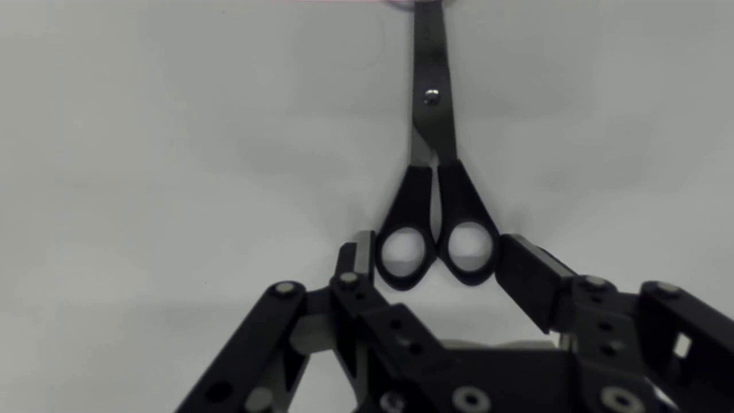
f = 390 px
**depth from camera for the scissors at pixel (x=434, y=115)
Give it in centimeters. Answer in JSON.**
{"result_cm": 13.8}

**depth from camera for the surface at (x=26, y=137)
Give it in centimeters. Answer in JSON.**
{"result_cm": 15.2}

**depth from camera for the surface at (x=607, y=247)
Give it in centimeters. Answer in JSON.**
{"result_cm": 16.0}

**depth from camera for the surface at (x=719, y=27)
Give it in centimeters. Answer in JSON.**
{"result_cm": 13.0}

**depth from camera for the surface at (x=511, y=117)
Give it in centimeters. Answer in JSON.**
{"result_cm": 14.3}

